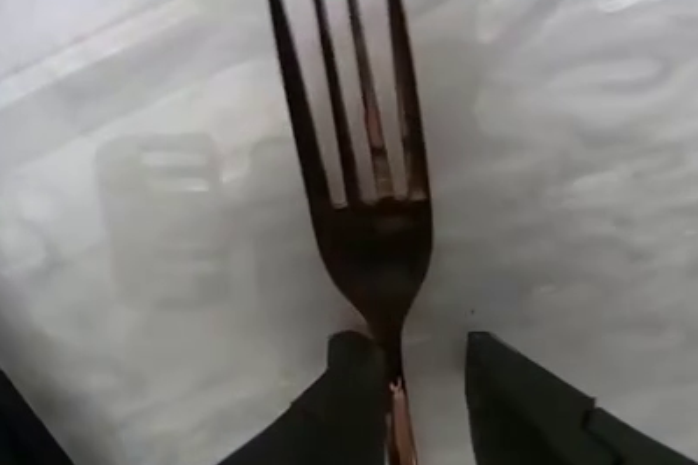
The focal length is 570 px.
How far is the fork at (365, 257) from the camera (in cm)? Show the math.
Physical size: about 1.7 cm
Opposite edges: (324, 264), (430, 247)
Apparent size = sqrt((430 - 324)^2 + (264 - 247)^2) = 107 px
Depth = focal length * physical size / apparent size = 570 * 1.7 / 107 = 9.1 cm
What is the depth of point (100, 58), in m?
0.079
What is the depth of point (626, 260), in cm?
9.6
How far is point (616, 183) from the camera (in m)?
0.091
